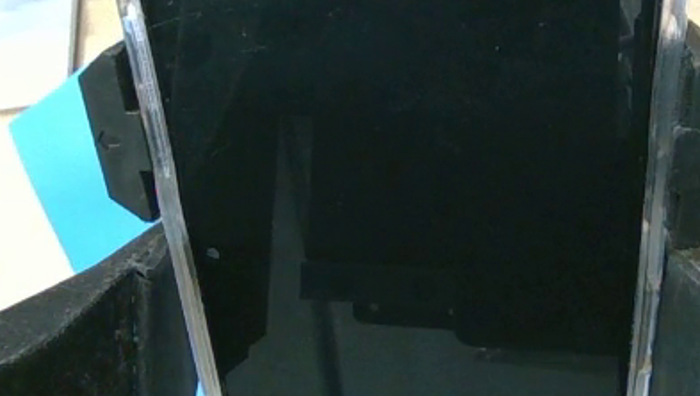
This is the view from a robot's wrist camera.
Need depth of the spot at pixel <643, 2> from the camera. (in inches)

3.7 inches.

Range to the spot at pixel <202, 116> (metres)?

0.109 metres.

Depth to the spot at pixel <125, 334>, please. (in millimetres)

106 millimetres.

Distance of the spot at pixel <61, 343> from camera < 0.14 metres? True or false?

True.

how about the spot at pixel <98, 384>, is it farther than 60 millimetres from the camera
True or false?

True.

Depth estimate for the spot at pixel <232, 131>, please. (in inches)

4.3 inches.

